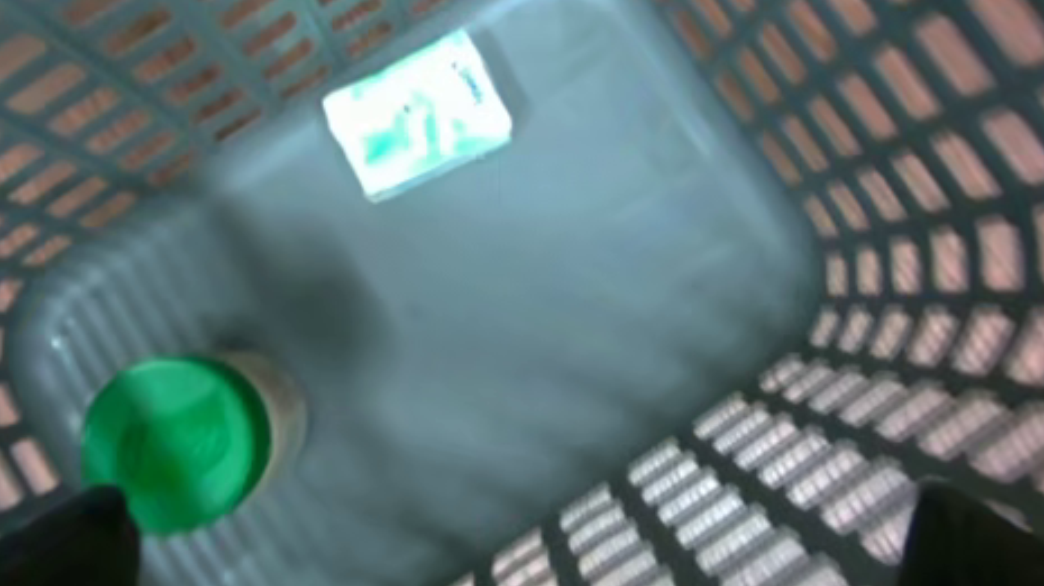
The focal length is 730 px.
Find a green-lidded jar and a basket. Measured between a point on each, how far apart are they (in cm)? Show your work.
Green-lidded jar: at (194, 429), depth ≈ 26.8 cm
Basket: at (852, 57), depth ≈ 25.6 cm
Gap across the image ≈ 27.2 cm
Depth gap = 26.8 − 25.6 = 1.2 cm
Total distance = √(gap across the image² + depth gap²) = √(27.2² + 1.2²) = 27.2 cm
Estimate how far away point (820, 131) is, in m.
0.29
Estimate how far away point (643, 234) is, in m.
0.36
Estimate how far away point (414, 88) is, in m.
0.33
